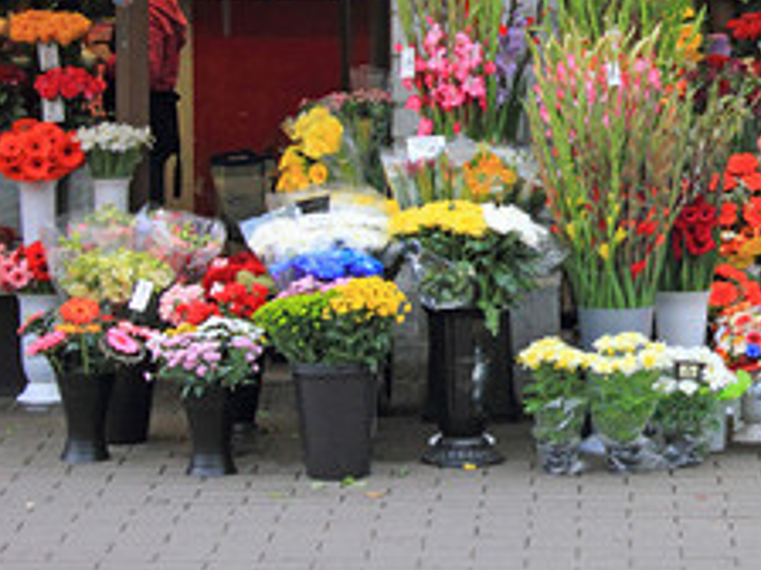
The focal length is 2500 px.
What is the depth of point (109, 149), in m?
11.484
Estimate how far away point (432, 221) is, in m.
9.609
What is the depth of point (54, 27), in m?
11.828
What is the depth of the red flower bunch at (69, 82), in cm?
1171.9
